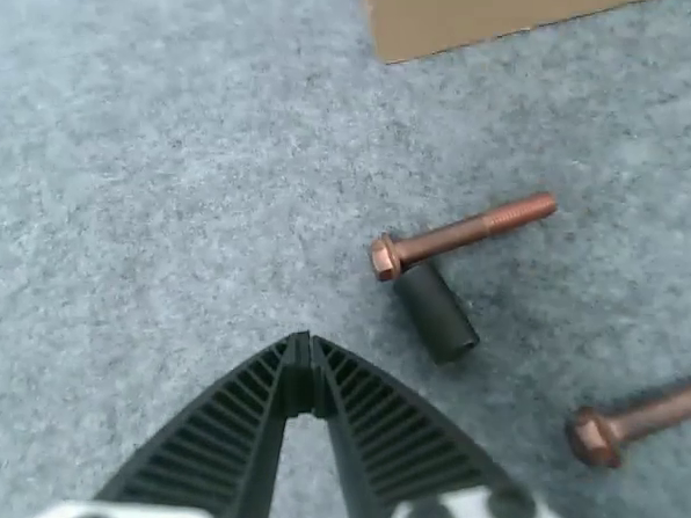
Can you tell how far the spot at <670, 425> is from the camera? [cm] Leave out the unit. 17.8
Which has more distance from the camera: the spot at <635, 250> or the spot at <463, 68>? spot at <463, 68>
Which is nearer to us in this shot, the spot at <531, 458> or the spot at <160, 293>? spot at <531, 458>
